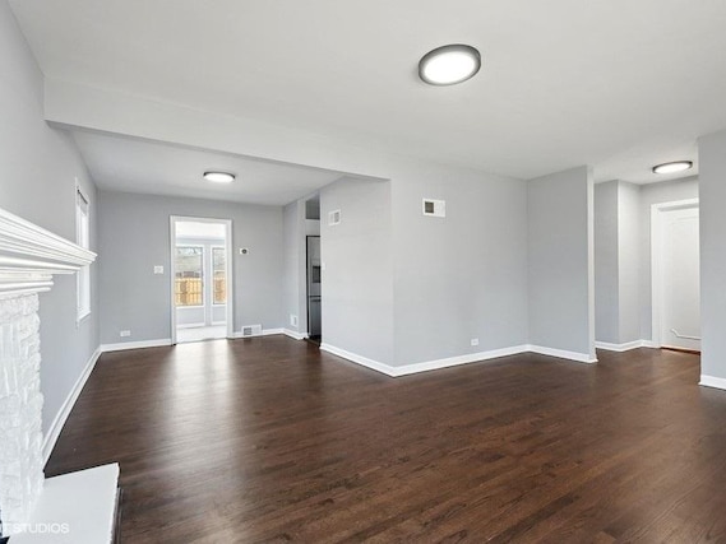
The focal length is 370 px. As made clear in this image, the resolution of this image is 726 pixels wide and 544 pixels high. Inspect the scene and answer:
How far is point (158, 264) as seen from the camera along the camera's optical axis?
632 cm

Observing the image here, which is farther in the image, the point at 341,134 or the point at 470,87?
the point at 341,134

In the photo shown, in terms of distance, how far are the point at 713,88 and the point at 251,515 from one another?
4.21 metres

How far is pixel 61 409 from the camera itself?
299 centimetres

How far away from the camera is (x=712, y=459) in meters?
2.31

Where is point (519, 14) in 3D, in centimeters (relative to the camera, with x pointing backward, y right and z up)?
(-200, 84, 138)

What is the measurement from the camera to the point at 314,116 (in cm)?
324

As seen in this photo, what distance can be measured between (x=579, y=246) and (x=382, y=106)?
3.33 m

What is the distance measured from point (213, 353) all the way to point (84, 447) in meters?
3.05

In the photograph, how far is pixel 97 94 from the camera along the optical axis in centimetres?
274

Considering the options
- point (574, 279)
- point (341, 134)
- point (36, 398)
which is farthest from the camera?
point (574, 279)

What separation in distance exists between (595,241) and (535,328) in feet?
5.80

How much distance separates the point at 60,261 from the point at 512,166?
15.6ft

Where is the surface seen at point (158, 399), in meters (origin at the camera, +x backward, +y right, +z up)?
(-3.60, -1.94, -1.22)

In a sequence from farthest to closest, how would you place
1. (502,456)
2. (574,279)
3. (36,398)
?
(574,279) > (502,456) > (36,398)

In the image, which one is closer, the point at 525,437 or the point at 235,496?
the point at 235,496

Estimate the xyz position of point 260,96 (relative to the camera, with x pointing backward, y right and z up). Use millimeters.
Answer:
(-2879, -779, 1350)

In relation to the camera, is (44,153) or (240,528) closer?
(240,528)

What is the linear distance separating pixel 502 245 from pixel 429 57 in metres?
3.47

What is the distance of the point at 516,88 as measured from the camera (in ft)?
9.13

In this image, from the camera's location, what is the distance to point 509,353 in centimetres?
532

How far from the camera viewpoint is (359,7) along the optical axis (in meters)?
1.94

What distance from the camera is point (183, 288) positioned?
917 cm
